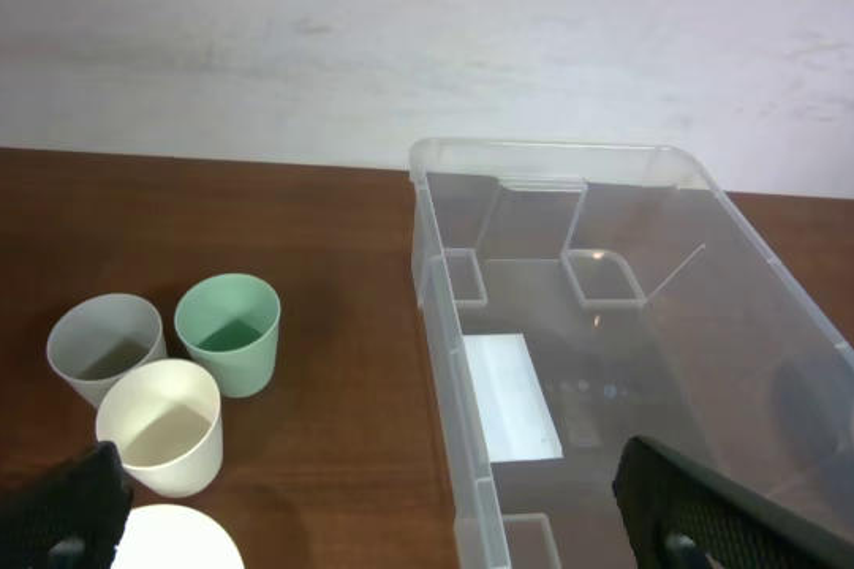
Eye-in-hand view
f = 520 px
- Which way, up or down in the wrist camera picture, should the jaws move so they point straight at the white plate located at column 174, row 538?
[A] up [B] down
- B
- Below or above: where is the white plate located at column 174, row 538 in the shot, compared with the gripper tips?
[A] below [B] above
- A
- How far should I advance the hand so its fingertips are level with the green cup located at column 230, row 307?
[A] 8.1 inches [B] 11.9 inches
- B
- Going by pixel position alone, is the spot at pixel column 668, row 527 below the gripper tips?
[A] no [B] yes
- B
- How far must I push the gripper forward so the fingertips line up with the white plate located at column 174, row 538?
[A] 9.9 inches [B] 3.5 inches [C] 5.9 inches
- C
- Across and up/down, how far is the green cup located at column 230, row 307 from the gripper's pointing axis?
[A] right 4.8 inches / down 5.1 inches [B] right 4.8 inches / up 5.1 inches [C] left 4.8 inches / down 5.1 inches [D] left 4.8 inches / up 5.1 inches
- C
